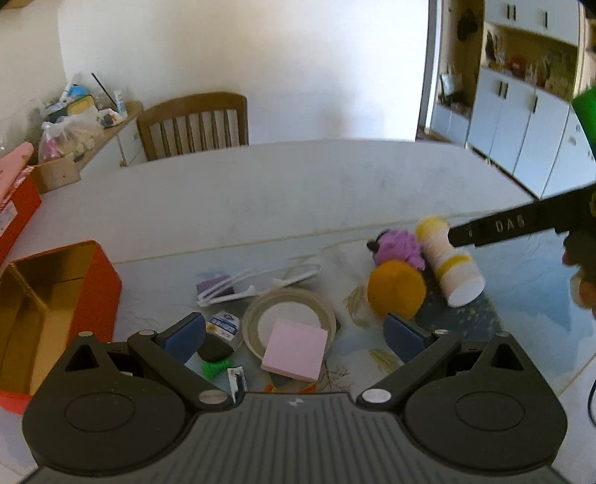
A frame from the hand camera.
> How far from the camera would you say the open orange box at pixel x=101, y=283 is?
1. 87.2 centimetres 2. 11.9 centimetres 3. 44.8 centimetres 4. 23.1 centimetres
4.
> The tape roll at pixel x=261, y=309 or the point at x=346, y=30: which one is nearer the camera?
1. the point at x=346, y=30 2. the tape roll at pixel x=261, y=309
2.
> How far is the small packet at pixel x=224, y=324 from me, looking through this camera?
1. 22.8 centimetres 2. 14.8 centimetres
1.
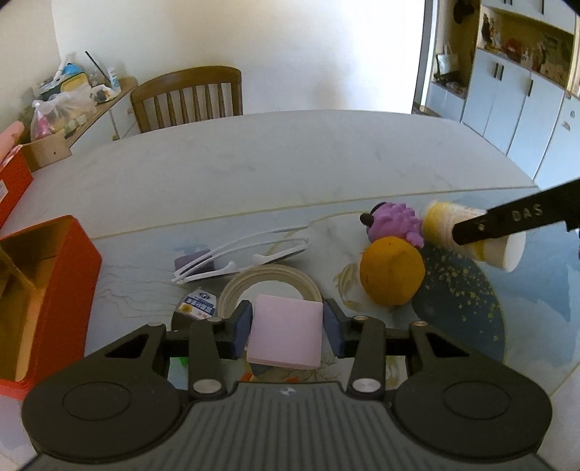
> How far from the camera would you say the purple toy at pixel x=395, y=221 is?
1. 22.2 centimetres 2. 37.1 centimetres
1.
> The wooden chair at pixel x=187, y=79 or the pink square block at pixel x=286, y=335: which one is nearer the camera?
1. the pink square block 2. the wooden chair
1.
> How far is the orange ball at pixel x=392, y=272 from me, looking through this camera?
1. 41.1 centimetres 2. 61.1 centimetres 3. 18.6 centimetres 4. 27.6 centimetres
3.
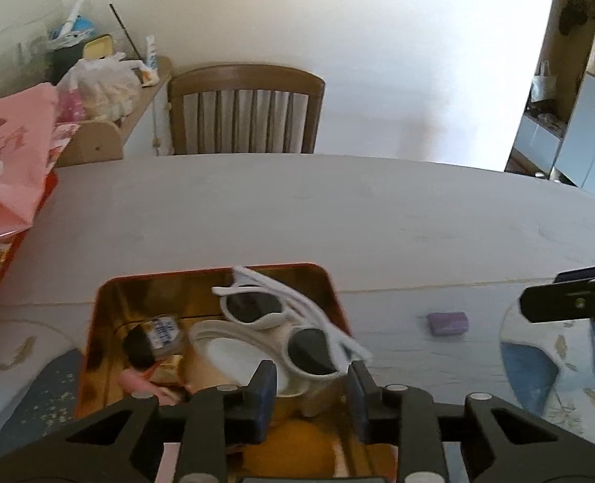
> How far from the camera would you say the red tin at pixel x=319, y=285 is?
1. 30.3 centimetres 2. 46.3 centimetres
1.
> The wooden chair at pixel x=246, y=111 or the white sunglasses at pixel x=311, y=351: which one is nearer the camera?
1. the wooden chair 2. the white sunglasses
2.
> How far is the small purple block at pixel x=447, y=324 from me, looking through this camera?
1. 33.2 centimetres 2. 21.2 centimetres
1.
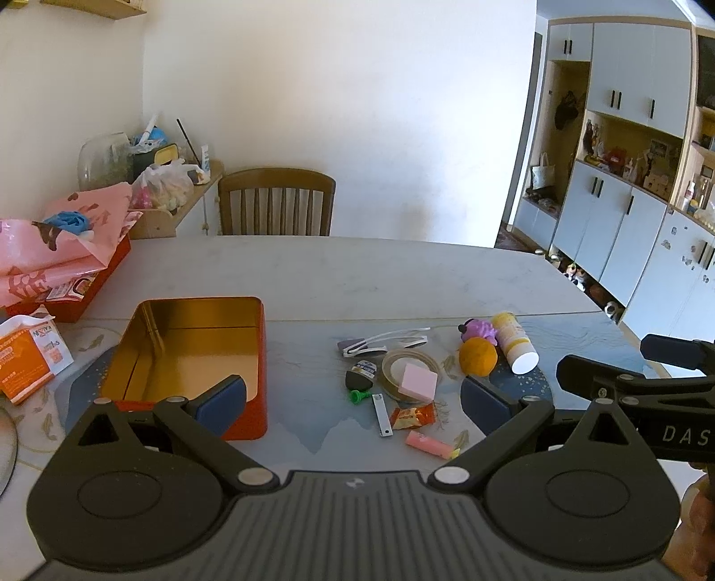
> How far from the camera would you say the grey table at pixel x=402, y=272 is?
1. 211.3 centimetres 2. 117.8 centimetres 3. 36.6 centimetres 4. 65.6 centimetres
4.
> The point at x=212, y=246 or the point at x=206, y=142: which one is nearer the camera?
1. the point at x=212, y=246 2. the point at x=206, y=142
1.
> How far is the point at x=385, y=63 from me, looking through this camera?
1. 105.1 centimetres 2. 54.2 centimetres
1.
